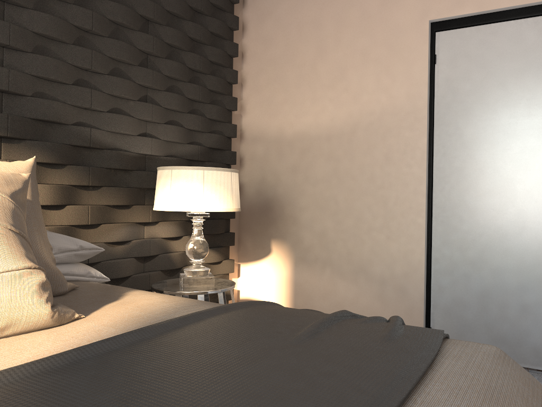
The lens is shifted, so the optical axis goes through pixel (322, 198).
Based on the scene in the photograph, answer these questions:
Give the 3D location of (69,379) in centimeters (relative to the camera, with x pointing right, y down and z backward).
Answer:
(-43, 30, -78)

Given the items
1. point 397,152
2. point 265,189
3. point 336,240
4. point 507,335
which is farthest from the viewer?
point 265,189

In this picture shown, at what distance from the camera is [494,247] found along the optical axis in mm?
2784

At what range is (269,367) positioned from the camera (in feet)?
2.86

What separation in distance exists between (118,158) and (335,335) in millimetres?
1910

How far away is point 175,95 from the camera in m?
2.90

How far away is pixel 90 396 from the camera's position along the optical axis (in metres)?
0.72

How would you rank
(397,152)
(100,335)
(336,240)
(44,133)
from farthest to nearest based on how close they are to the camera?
(336,240) → (397,152) → (44,133) → (100,335)

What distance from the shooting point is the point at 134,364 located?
86 centimetres

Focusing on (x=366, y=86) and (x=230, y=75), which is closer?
(x=366, y=86)

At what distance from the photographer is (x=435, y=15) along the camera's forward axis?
9.56ft

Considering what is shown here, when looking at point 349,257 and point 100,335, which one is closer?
point 100,335

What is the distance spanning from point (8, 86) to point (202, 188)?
939mm

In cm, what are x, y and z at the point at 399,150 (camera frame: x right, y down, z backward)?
(50, -31, -301)

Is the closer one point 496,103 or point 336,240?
point 496,103

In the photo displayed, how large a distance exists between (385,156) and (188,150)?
4.23ft

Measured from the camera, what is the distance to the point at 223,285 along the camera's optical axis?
99.7 inches

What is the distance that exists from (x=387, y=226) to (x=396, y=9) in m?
1.41

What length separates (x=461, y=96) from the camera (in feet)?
9.46

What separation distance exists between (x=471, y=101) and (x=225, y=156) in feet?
5.64

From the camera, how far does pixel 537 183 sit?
2677 millimetres

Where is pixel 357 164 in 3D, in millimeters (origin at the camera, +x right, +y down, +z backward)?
(236, -233, -3159)

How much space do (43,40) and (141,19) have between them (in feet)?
2.09
